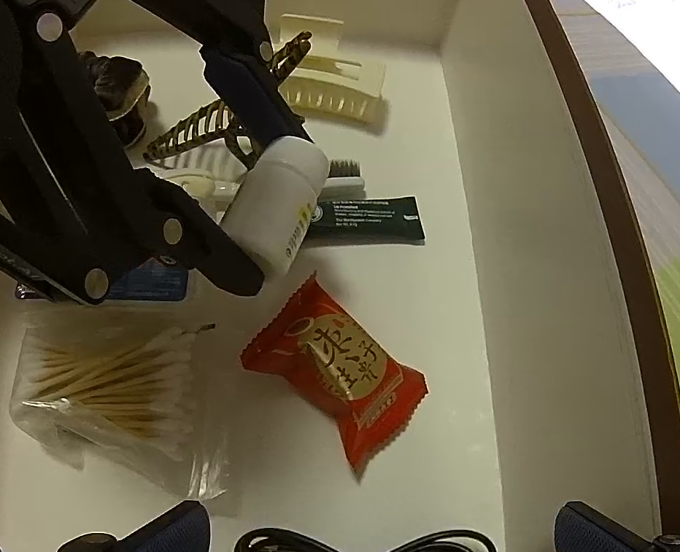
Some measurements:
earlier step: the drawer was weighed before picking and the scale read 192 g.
Which lies at a shorter distance from the camera: the point at column 562, row 357 or the point at column 204, row 149? Answer in JSON. Answer: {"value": "point at column 562, row 357"}
In terms of distance to the camera, which is greater: the red snack packet at column 339, row 375 or the dark green sachet at column 368, row 222? Answer in JSON. Answer: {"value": "dark green sachet"}
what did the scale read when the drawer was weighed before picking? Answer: the scale read 192 g.
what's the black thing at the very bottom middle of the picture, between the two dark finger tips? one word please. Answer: cable
Find the distance between the cream hair clip at column 335, row 79 and the camera. Give it in inches. Answer in JSON. Answer: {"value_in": 10.8}
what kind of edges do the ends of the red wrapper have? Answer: the ends of the red wrapper have zigzag, crimped edges.
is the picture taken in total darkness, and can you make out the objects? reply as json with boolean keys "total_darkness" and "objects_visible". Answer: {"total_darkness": false, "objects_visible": true}
